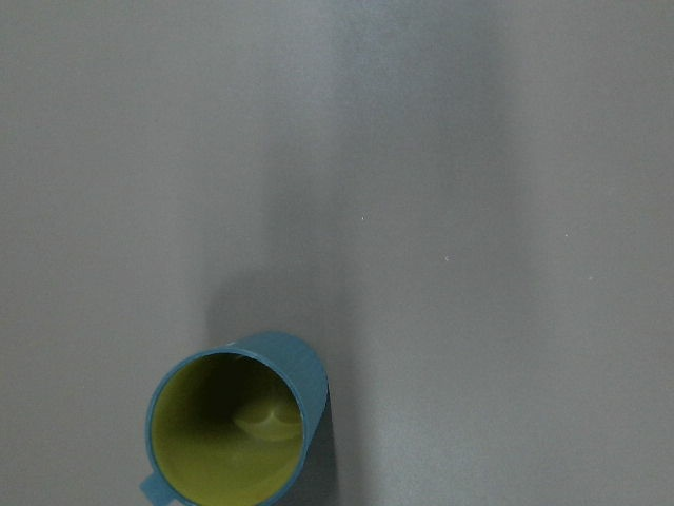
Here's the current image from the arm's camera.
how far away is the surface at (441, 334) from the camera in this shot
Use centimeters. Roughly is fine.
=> roughly 32 centimeters
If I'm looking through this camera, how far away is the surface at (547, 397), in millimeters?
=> roughly 313 millimeters
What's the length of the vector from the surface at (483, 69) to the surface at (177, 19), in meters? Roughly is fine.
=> roughly 0.22 meters
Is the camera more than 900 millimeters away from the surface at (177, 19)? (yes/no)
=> no
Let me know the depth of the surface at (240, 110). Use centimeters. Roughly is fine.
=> roughly 34 centimeters
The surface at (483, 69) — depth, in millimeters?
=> roughly 326 millimeters
